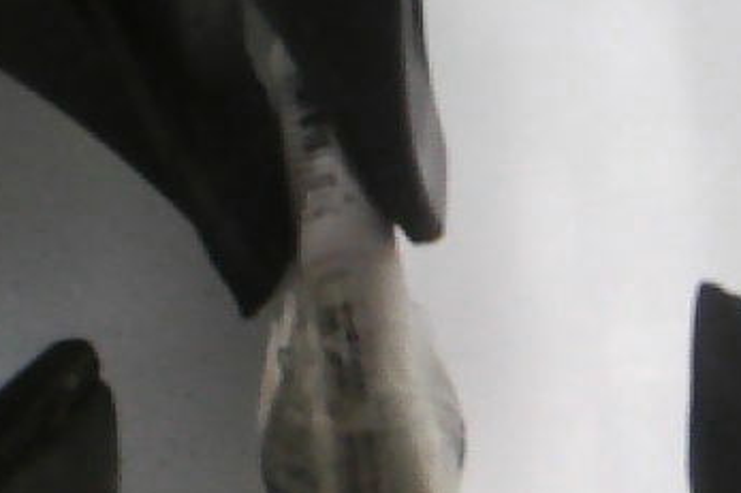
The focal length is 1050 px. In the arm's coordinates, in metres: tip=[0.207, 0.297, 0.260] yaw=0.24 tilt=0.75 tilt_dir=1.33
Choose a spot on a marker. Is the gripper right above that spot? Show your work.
Marker: at (344, 385)
Going straight down, the gripper lands at: (359, 415)
Error right in the image ≈ -0.002 m
Error up in the image ≈ 0.004 m
Image right, in the arm's axes = (cos(yaw), sin(yaw)) = (cos(0.24), sin(0.24)) = (0.971, 0.238)
Image up, in the arm's axes = (-sin(yaw), cos(yaw)) = (-0.238, 0.971)
Move = error right × image right + error up × image up = -0.002 × (0.971, 0.238) + 0.004 × (-0.238, 0.971) = (-0.003, 0.003) m
New position = tip + move = (0.207, 0.297) + (-0.003, 0.003) = (0.204, 0.300) m
Length of the move = √((-0.003)² + 0.003²) = 0.004 m
Lined up (within 0.02 m)? 0.004 < 0.02, so yes
